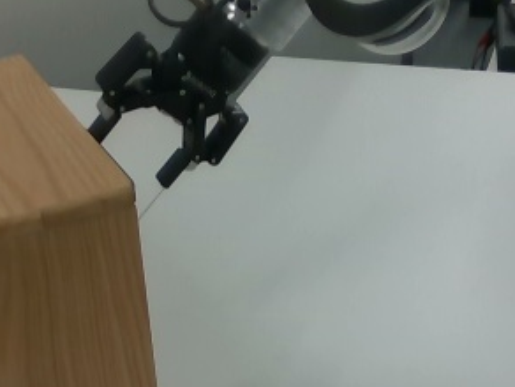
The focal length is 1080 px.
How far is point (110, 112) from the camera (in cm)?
97.3
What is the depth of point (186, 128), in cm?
103.1
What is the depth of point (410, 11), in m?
0.811
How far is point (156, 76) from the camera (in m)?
0.967
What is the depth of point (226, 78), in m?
0.958
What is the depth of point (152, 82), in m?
0.982
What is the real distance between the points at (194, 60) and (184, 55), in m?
0.016
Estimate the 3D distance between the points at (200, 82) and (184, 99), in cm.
2.2
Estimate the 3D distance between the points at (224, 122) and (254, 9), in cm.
13.3
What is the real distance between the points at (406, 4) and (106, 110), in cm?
29.3
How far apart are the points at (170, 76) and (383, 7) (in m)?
0.229
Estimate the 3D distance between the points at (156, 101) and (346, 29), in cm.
20.9
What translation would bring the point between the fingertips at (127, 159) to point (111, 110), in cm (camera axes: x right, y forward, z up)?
-1.1, -5.1, 3.6
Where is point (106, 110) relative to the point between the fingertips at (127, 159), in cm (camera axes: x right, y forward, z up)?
-1.5, -5.3, 3.5
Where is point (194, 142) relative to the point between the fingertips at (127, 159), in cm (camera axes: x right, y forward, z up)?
6.4, 0.0, 1.7
